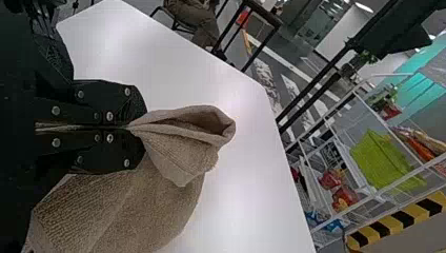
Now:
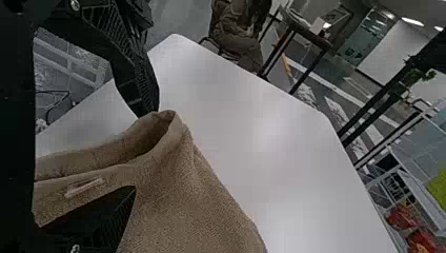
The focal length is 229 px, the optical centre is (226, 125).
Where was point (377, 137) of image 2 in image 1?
[325, 114]
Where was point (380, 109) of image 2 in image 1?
[325, 85]
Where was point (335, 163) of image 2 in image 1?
[259, 125]
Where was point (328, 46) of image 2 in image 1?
[279, 24]
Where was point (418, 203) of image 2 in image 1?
[347, 168]
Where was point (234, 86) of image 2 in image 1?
[170, 53]
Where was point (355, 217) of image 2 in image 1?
[265, 165]
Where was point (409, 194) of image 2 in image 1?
[342, 161]
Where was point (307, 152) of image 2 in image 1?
[234, 114]
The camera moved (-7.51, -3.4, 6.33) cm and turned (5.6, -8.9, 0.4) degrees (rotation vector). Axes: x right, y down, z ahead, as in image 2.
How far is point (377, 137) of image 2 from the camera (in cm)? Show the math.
In image 1: (325, 114)
Lens distortion: small
With the camera's turn undone = (325, 114) rotated by (-5.6, 8.9, -0.4) degrees = (371, 136)
Shift in x = 371 - 377 = -6 px, too small to triangulate
Depth ≈ 411.5 cm
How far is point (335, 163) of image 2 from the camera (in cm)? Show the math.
In image 1: (259, 125)
Lens distortion: small
With the camera's turn undone = (259, 125) rotated by (-5.6, 8.9, -0.4) degrees = (297, 148)
Shift in x = 297 - 335 = -38 px
Pixels from centre = 297 - 226 = 71 px
Depth = (focal length * move right - pixels from centre * move ahead) / shift = (229 * (-7.51) - 71 * 6.33) / (-38) = (-1719.79 - 449.43) / (-38) = -2169.22 / (-38) = 57.1 cm
